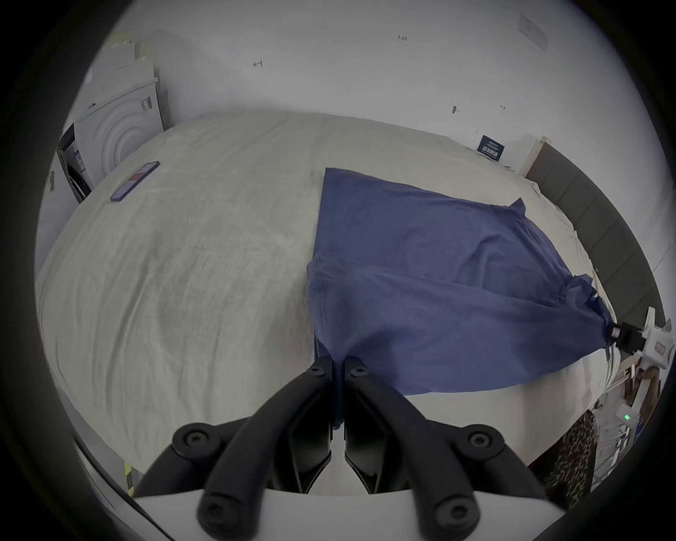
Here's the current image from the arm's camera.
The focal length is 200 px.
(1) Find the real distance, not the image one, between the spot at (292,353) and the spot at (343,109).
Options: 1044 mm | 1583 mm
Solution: 1044 mm
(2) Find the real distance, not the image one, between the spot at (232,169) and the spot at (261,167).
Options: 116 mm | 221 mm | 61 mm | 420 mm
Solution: 61 mm
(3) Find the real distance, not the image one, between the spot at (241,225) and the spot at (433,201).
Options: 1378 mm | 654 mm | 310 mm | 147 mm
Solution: 310 mm
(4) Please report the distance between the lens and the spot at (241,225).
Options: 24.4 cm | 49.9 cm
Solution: 24.4 cm
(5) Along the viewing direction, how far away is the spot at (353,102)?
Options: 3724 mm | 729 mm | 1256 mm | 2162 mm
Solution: 729 mm
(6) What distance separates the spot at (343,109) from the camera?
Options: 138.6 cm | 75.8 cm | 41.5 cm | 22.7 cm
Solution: 75.8 cm
